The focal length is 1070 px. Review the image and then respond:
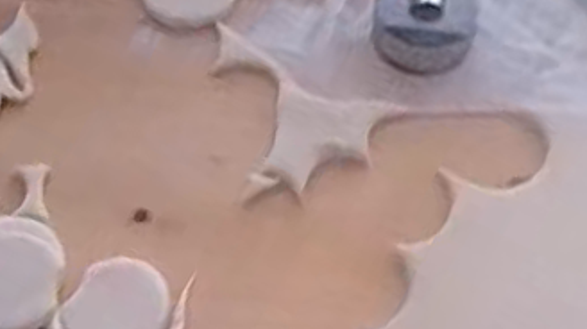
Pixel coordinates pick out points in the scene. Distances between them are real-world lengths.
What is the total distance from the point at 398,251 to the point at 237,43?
0.695 feet

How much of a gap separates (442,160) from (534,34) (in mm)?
138

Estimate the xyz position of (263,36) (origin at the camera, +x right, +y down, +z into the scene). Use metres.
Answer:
(-0.023, -0.100, 0.830)

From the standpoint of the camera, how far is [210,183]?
770 millimetres

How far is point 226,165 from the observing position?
77.7 cm

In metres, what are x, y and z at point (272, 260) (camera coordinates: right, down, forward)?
(-0.014, 0.066, 0.741)

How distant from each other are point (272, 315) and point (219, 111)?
0.166 m

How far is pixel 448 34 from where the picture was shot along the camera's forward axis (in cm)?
79.8

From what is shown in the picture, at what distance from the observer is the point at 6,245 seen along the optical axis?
0.722 meters

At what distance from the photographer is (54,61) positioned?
0.820 m

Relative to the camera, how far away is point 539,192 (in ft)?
2.479

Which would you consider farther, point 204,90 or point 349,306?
point 204,90

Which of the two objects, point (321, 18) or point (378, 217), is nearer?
point (378, 217)

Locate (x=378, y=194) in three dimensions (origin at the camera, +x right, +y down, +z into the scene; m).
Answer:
(0.059, 0.021, 0.757)

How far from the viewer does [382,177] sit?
2.498 ft

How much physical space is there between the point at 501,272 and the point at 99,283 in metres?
0.270

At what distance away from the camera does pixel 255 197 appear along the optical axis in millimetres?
764

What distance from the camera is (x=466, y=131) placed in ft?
2.537

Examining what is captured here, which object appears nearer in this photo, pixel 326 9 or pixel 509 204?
pixel 509 204

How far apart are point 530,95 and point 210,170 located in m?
0.241

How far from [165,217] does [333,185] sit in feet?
0.401
